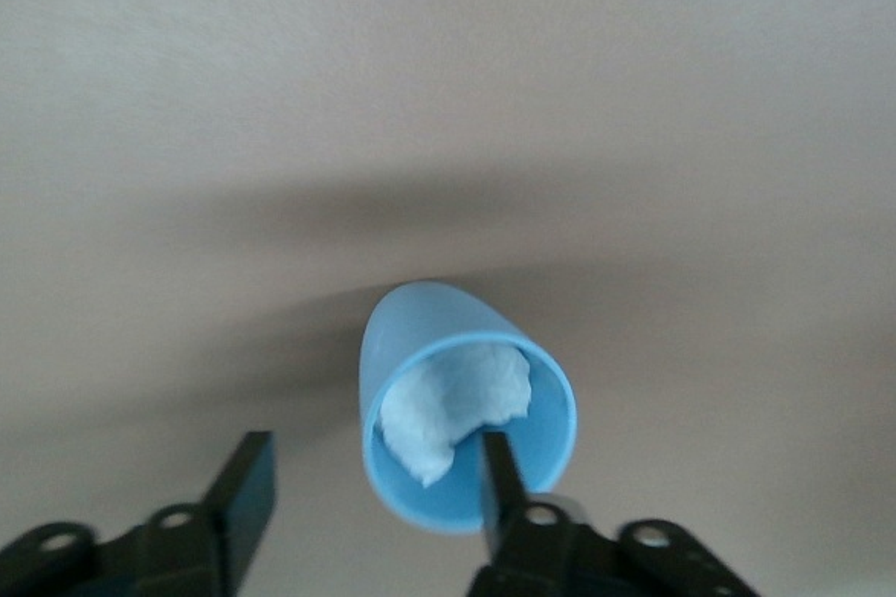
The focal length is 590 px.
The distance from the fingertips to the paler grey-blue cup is 8.3 cm.
